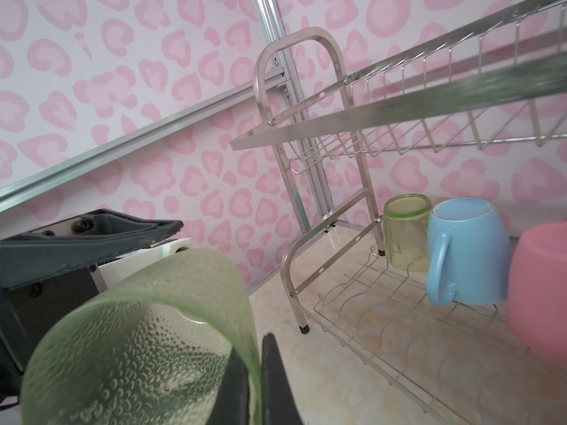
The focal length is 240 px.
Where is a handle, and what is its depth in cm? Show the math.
Position in the image: (442, 300)
Edges: (436, 236), (443, 306)
Apparent size = √((443 − 436)² + (306 − 236)²) = 70 px
Actual size ≈ 8.0 cm
Distance = focal length × actual size / apparent size = 240 × 8.0 / 70 = 27.4 cm
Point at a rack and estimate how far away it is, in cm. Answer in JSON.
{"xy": [454, 90], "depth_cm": 9.5}
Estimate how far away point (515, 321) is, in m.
0.244
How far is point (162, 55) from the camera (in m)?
0.476
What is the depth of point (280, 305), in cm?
49.3
